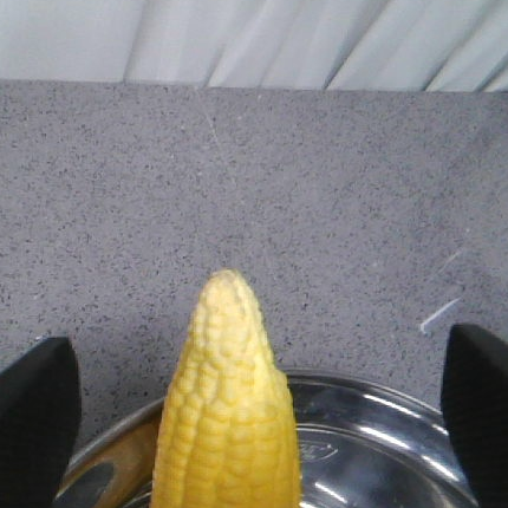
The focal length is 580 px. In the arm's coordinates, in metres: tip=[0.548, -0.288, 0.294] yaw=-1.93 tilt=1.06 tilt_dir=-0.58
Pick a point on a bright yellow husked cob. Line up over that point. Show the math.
Bright yellow husked cob: at (228, 462)
Going straight down, the gripper lands at: (197, 426)
Error right in the image ≈ 0.009 m
Error up in the image ≈ -0.007 m
Image right, in the arm's axes = (cos(yaw), sin(yaw)) = (cos(-1.93), sin(-1.93)) = (-0.352, -0.936)
Image up, in the arm's axes = (-sin(yaw), cos(yaw)) = (0.936, -0.352)
Move = error right × image right + error up × image up = 0.009 × (-0.352, -0.936) + (-0.007) × (0.936, -0.352) = (-0.010, -0.006) m
Target = tip + move = (0.548, -0.288) + (-0.010, -0.006) = (0.538, -0.294) m
Length of the move = √((-0.010)² + (-0.006)²) = 0.012 m
Lined up before moving (within 0.02 m)? 0.012 < 0.02, so yes
